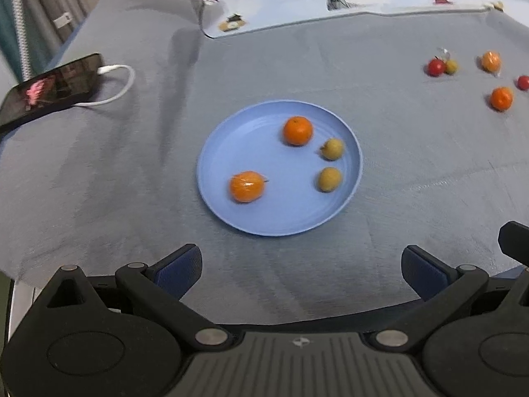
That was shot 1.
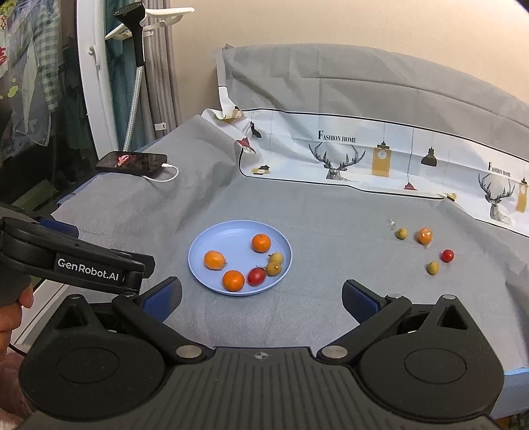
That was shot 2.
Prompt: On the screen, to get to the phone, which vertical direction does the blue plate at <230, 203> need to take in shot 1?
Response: Up

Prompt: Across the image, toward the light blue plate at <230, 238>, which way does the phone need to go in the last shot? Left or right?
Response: Right

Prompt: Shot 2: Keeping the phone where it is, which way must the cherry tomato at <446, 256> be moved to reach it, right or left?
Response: Left

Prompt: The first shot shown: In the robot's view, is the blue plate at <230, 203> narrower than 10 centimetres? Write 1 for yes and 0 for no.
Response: 0

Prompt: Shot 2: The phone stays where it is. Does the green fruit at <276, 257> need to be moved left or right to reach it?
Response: Left

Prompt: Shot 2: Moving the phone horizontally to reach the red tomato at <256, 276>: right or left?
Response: Right

